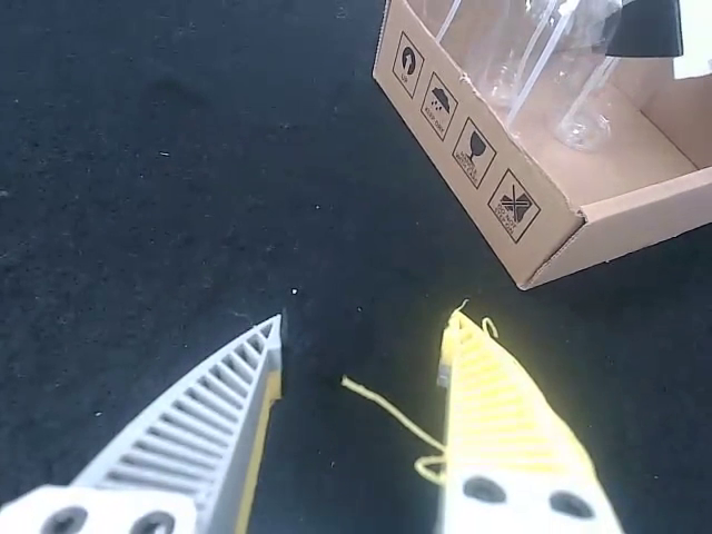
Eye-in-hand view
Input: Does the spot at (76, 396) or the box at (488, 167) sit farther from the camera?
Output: the box at (488, 167)
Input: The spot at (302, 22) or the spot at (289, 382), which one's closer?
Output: the spot at (289, 382)
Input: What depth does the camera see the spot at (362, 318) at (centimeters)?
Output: 20.4 centimetres
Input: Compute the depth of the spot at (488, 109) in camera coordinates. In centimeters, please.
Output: 20.2 centimetres
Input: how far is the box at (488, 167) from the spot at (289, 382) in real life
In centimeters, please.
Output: 11.9 centimetres
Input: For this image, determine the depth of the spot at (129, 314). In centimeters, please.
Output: 19.3 centimetres
